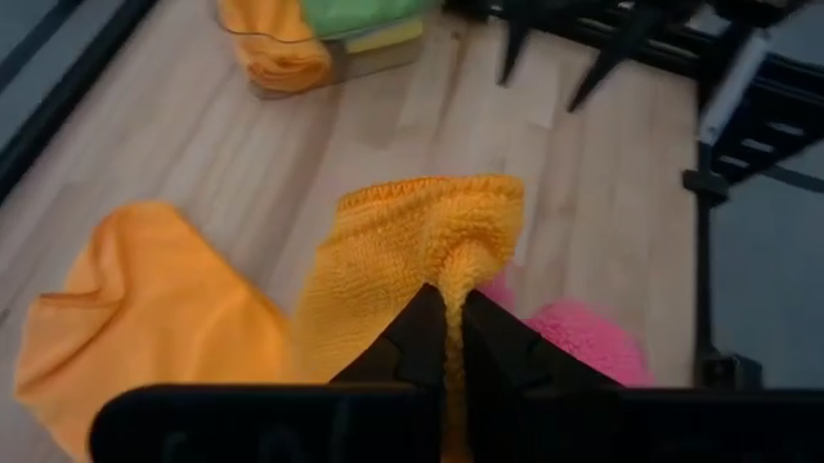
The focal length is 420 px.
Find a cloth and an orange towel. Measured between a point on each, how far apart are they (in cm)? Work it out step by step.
Cloth: pixel (285, 58), depth ≈ 46.5 cm
Orange towel: pixel (156, 319), depth ≈ 37.2 cm
Gap across the image ≈ 28.8 cm
Depth gap = 46.5 - 37.2 = 9.3 cm
Total distance = sqrt(gap across the image^2 + depth gap^2) = sqrt(28.8^2 + 9.3^2) = 30.3 cm
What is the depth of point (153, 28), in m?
0.504
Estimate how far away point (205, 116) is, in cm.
46.8
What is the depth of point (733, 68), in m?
0.519
